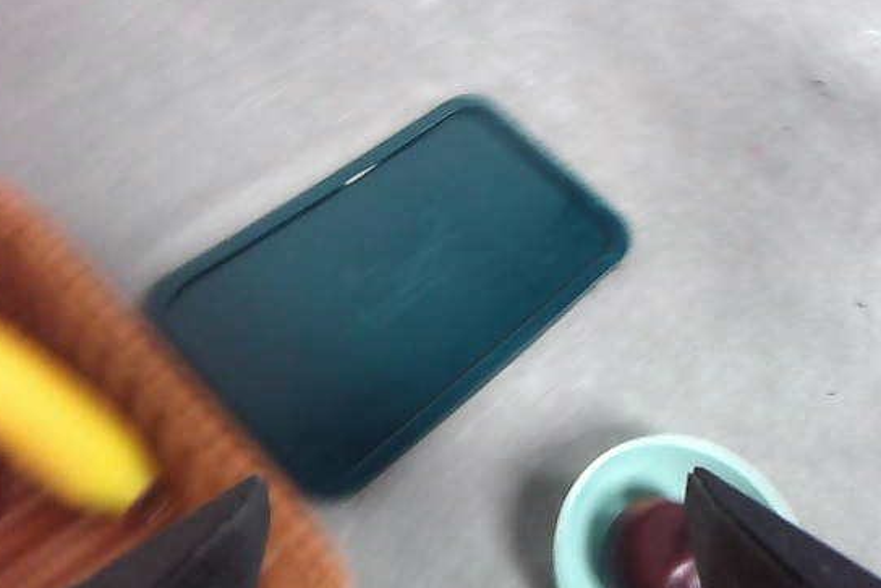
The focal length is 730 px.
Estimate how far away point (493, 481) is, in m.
0.398
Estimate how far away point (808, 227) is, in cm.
51.3
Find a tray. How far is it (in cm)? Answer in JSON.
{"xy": [387, 294], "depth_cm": 43.5}
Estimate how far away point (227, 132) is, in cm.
47.2
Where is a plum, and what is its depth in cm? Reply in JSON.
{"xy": [664, 562], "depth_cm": 34.2}
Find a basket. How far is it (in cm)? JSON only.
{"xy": [47, 460], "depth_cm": 32.2}
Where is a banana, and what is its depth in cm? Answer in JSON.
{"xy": [47, 413], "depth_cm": 32.6}
